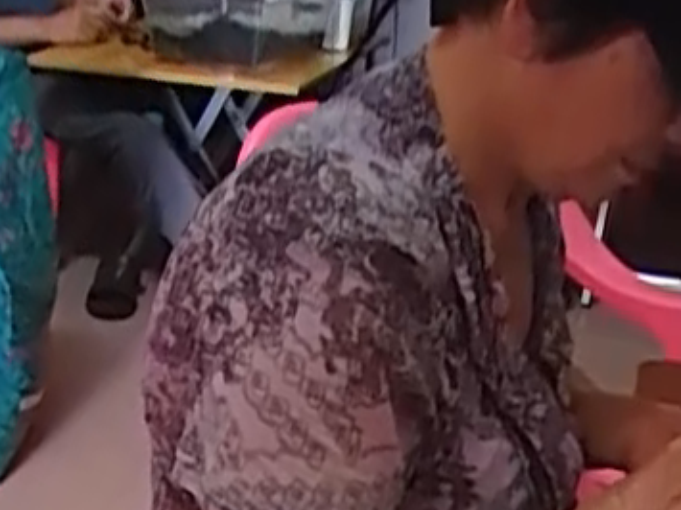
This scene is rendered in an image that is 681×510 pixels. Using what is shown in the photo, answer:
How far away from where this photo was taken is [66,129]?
2.25 metres

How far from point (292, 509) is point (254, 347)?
0.278 ft

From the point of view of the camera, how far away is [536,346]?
0.80 meters

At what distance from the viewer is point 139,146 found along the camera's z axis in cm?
212.1

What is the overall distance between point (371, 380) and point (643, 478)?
0.18 m

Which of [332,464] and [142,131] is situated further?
[142,131]

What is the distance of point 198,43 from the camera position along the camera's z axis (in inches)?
83.21

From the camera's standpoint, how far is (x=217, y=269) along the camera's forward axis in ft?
2.21

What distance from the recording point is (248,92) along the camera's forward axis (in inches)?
80.36

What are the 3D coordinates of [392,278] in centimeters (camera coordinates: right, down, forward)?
(2.7, 1.2, 63.6)

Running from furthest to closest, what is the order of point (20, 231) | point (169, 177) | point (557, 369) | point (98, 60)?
point (98, 60)
point (169, 177)
point (20, 231)
point (557, 369)

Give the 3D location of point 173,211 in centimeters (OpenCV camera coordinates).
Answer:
(-27.8, -7.2, 204.0)

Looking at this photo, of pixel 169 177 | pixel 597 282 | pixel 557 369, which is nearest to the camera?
pixel 557 369

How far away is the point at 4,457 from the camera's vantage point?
1.67 metres

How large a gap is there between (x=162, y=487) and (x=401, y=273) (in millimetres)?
237

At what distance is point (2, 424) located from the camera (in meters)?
1.68

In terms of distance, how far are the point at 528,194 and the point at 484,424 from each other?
0.14 meters

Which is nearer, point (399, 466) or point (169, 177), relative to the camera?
point (399, 466)

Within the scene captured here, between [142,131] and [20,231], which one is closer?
[20,231]

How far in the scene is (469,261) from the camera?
26.71 inches

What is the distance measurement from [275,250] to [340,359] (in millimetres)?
70

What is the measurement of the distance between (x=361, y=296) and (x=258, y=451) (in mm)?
96

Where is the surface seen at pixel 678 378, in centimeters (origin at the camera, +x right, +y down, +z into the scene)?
(30.0, 11.0, 108.7)
